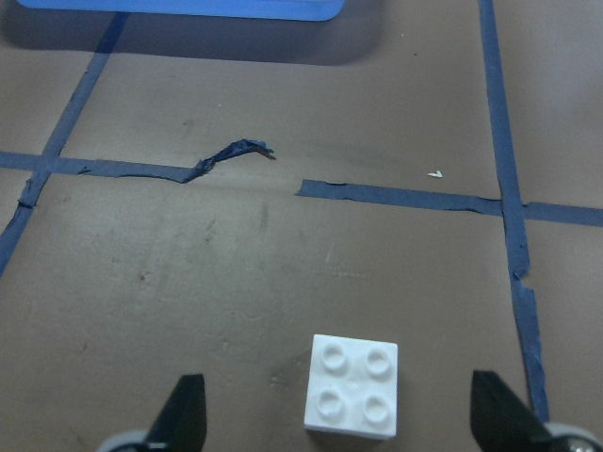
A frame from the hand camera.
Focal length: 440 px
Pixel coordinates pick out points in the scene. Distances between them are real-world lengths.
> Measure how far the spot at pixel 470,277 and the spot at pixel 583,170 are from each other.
Roughly 0.091m
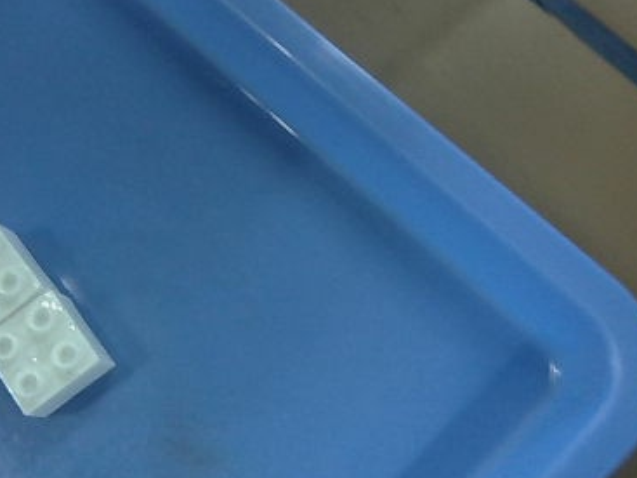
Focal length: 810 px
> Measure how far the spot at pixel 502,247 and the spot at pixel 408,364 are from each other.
Roughly 0.052m
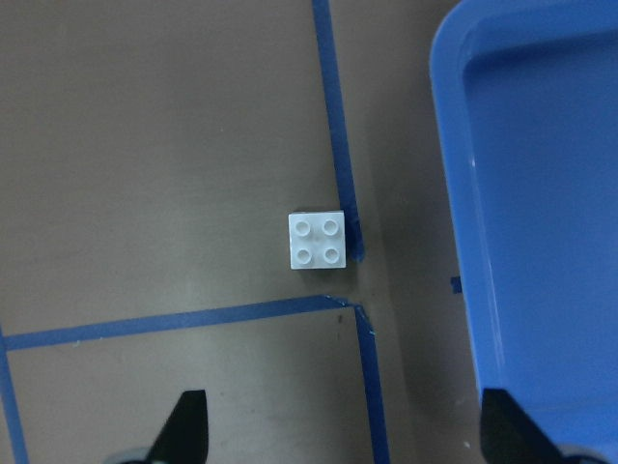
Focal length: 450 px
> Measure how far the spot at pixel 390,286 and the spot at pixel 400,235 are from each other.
Roughly 0.031m
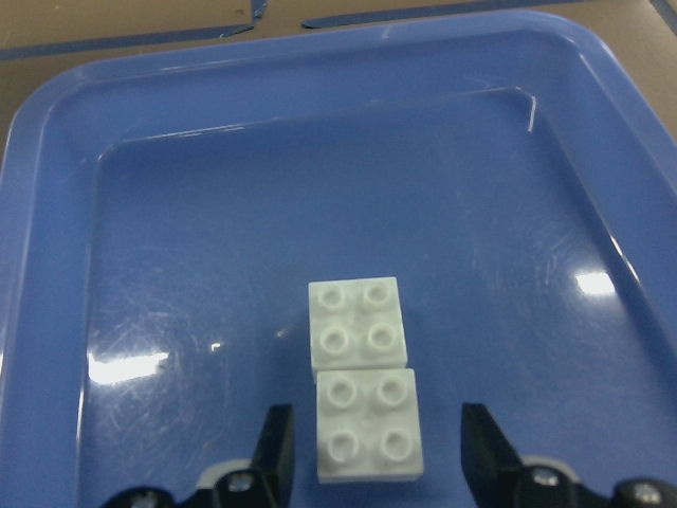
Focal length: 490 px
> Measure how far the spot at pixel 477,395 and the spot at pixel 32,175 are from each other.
Roughly 0.188m
